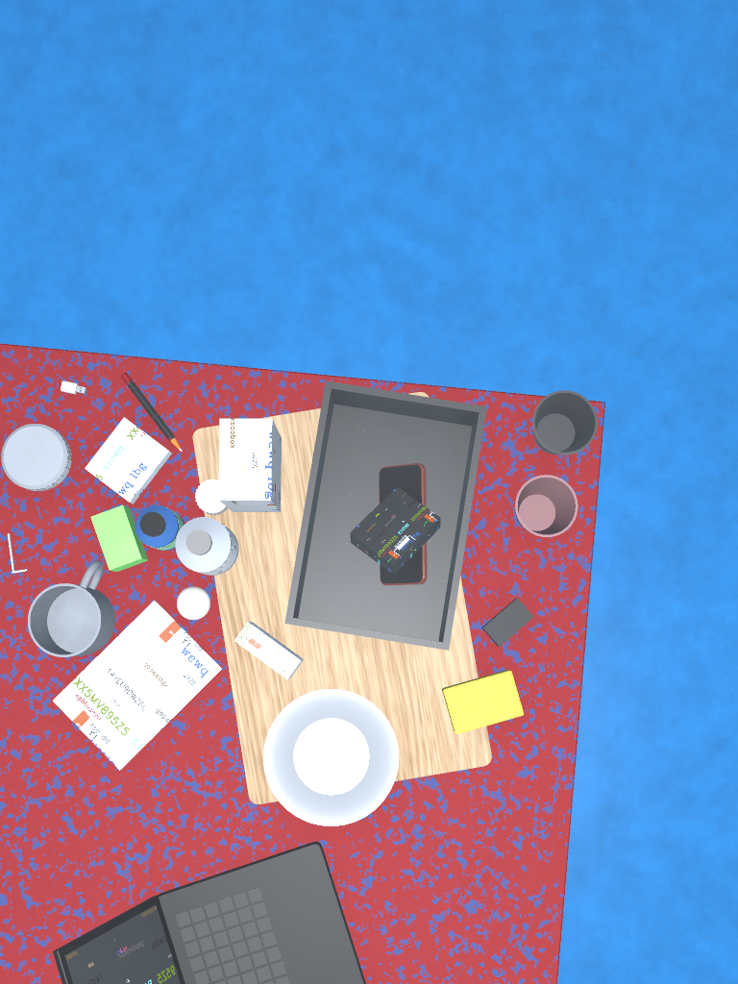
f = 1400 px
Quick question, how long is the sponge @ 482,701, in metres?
My estimate is 0.09 m.

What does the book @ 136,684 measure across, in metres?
0.12 m

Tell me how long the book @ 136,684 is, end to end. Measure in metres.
Best guess, 0.18 m.

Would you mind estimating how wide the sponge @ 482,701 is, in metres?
About 0.06 m, judging by the image.

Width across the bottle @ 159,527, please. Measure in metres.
It measures about 0.06 m.

